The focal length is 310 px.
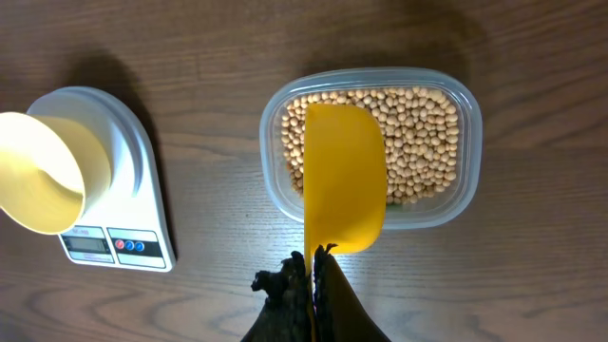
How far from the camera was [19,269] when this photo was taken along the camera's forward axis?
447mm

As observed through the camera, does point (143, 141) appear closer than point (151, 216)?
Yes

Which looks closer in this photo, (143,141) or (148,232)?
(143,141)

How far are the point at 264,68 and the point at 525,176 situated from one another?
0.859 ft

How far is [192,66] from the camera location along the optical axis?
311 millimetres

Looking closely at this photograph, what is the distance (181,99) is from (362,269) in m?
0.266

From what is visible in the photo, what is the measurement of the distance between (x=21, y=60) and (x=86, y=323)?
36.8 cm

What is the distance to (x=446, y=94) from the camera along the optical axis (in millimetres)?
216

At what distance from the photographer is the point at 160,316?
0.418 m

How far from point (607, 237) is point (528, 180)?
0.291 ft

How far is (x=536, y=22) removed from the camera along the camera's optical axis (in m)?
0.245

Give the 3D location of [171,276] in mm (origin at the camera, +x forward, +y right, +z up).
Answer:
(395, -167, -139)

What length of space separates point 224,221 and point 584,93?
360 mm

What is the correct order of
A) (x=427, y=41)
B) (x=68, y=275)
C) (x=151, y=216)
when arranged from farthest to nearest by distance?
(x=68, y=275)
(x=151, y=216)
(x=427, y=41)

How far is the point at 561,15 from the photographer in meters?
0.241

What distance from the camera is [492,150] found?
0.278 meters

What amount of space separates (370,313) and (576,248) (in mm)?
211

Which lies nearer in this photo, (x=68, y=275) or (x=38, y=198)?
(x=38, y=198)

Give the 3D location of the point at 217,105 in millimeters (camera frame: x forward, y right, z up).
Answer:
(318, -87, 65)

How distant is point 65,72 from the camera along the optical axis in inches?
13.47

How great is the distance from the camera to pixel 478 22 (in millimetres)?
253

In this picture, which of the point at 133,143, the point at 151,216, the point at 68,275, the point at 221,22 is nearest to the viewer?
the point at 221,22

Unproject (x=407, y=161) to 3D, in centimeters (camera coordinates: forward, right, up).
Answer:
(24.3, 8.4, 0.6)
